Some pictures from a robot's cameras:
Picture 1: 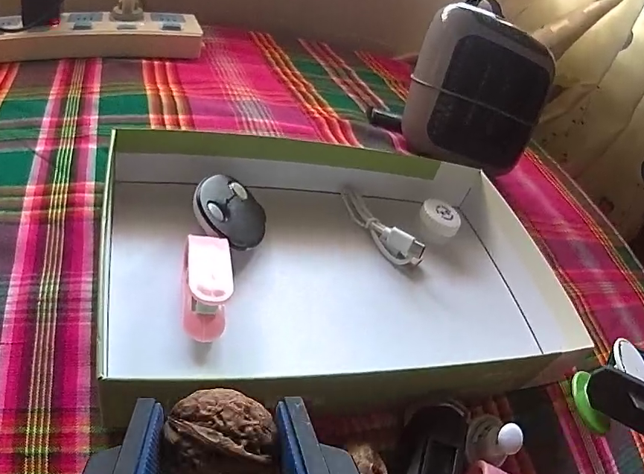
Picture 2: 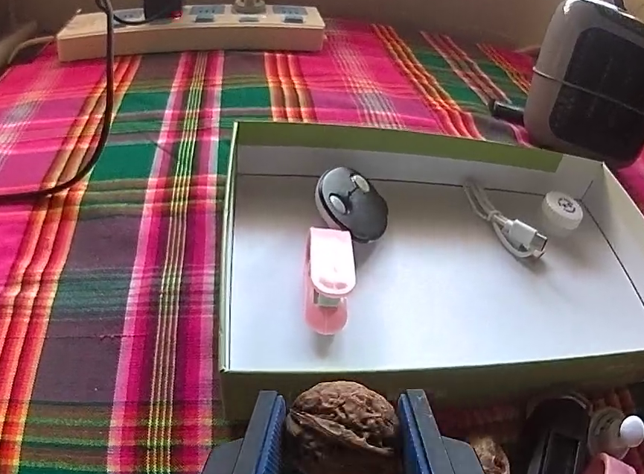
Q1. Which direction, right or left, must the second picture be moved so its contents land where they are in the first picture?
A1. left

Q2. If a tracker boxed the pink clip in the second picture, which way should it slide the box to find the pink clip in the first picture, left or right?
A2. left

